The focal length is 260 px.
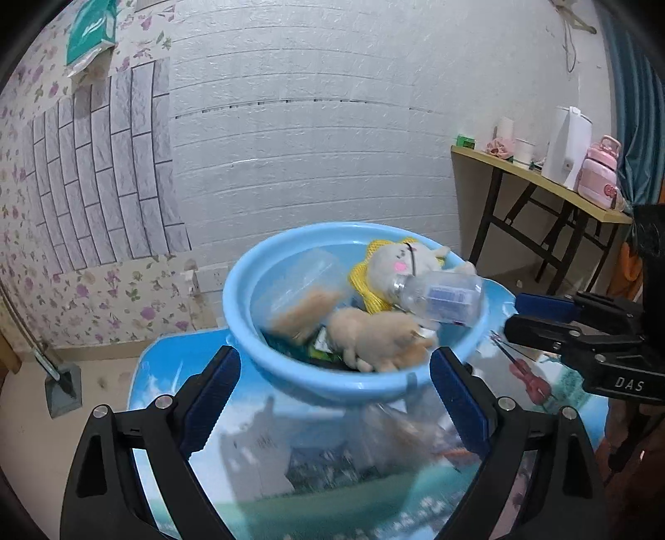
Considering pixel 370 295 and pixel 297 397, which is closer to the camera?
pixel 297 397

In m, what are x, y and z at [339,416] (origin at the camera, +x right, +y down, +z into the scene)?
(0.005, 0.130, 0.215)

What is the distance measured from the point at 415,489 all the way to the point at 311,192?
2.392ft

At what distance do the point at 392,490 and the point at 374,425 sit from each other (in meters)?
0.067

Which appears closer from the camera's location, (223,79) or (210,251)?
(223,79)

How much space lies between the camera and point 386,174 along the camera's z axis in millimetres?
758

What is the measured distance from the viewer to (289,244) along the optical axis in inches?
12.45

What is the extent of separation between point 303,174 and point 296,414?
635mm

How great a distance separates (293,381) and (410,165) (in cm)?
80.2

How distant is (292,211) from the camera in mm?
739

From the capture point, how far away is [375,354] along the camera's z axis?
0.184m

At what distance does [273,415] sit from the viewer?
213mm

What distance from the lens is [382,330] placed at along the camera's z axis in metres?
0.180

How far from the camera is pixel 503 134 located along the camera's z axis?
697 mm

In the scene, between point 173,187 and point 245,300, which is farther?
point 173,187

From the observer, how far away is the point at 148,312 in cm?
75.9

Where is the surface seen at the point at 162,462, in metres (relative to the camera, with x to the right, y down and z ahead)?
(-0.043, 0.046, 0.040)
